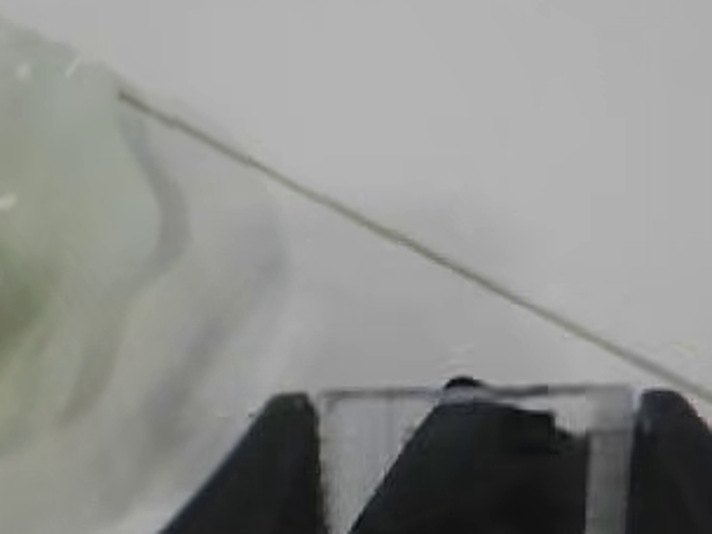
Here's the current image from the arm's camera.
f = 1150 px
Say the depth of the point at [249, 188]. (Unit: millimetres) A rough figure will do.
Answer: 471mm
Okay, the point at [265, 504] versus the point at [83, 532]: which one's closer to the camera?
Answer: the point at [265, 504]
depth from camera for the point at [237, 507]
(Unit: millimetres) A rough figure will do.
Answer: 95mm
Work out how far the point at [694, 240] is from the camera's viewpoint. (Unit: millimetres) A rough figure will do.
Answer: 448mm
